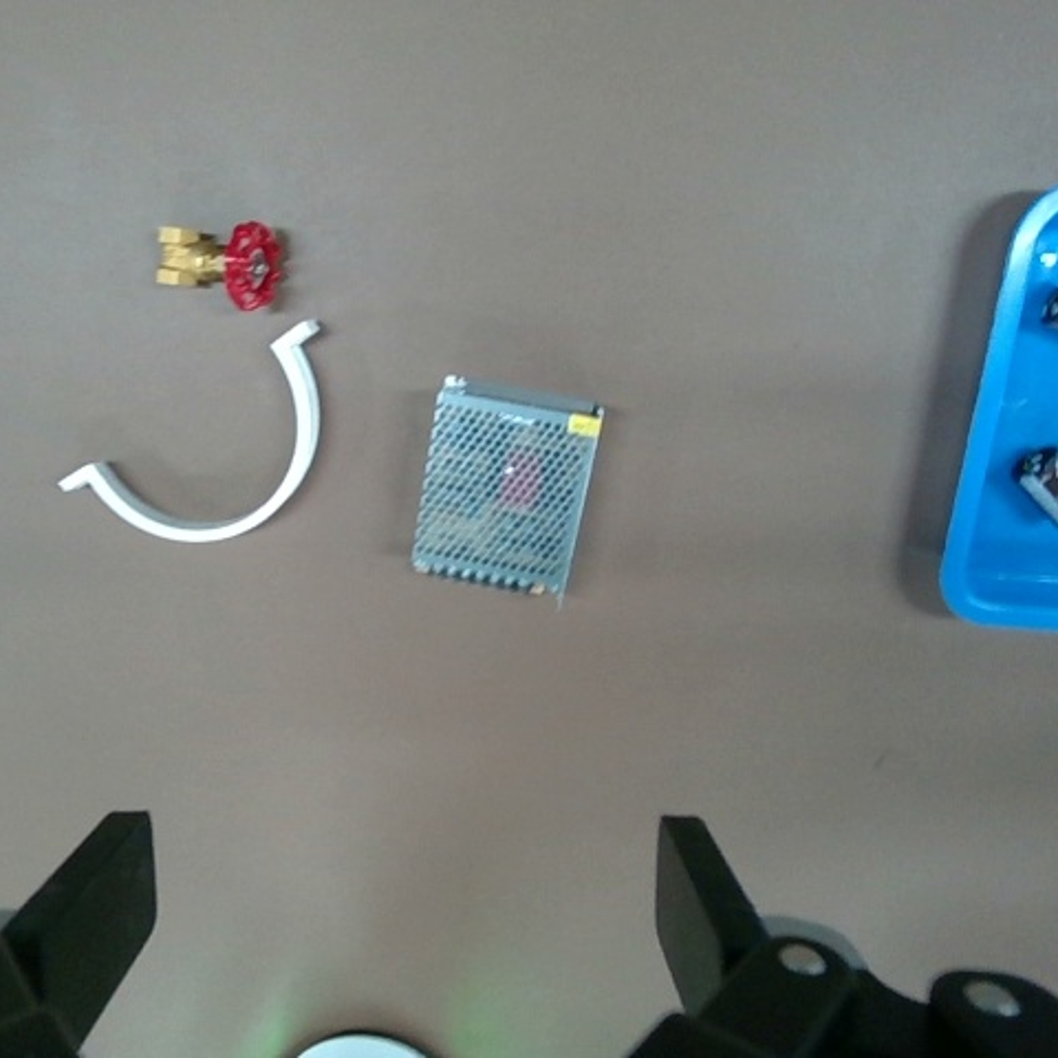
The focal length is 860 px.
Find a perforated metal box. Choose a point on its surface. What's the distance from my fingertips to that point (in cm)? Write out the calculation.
Where the fingertips would meet: at (405, 861), depth ≈ 16.4 cm
Perforated metal box: at (512, 450), depth ≈ 51.8 cm
Forward = object depth - fingertip depth = 51.8 - 16.4 = 35.4 cm
Right of the fingertips ≈ 4.3 cm
Down from the fingertips ≈ -11.5 cm
Total distance = √(forward² + right² + down²) = √(35.4² + 4.3² + (-11.5)²) = 37.5 cm
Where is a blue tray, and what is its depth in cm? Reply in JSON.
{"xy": [1017, 571], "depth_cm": 55.3}
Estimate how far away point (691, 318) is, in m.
0.528
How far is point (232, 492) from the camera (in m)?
0.576
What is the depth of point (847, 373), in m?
0.531
